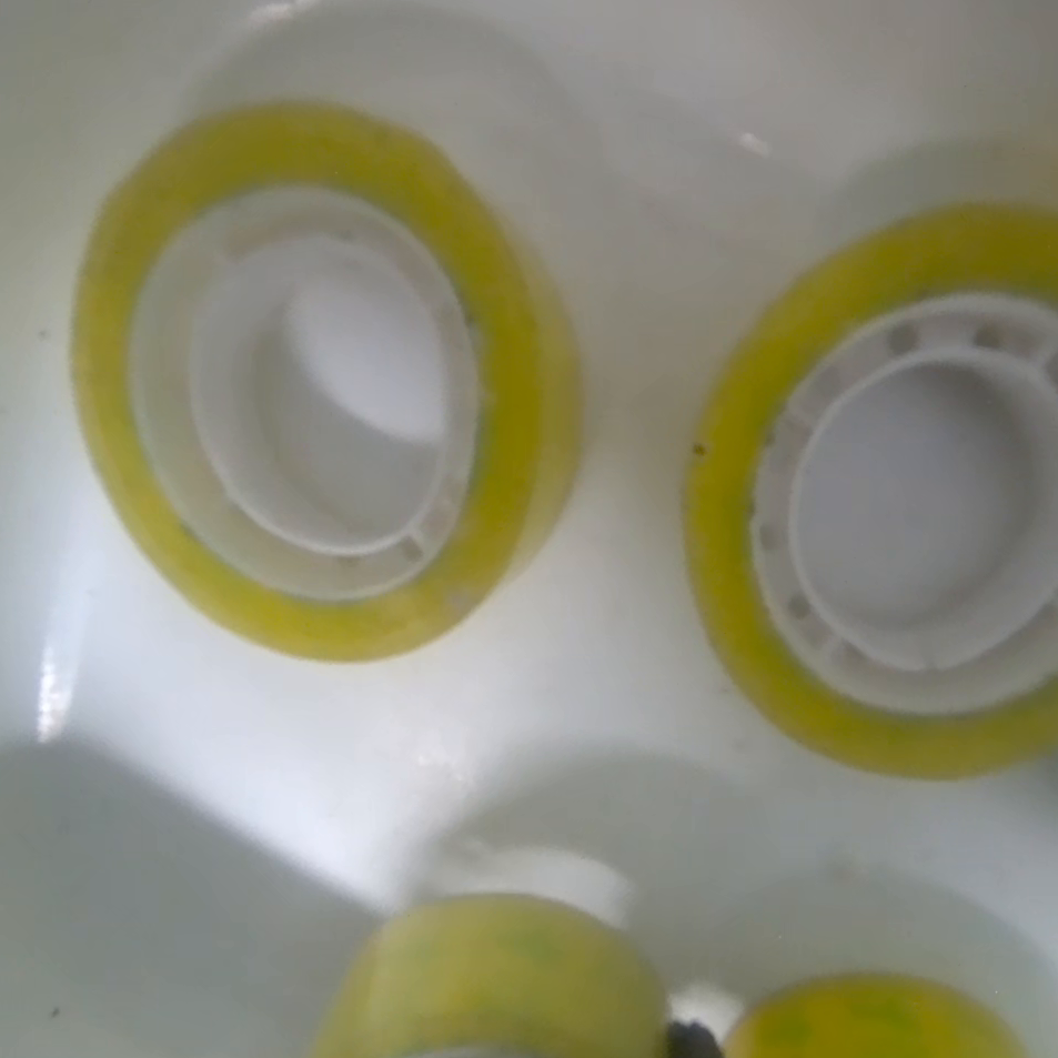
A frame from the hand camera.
[request] Grasp planning: width of the yellow tape roll @ [345, 598]?
1: 9.8 cm
2: 4.7 cm
[reply] 2
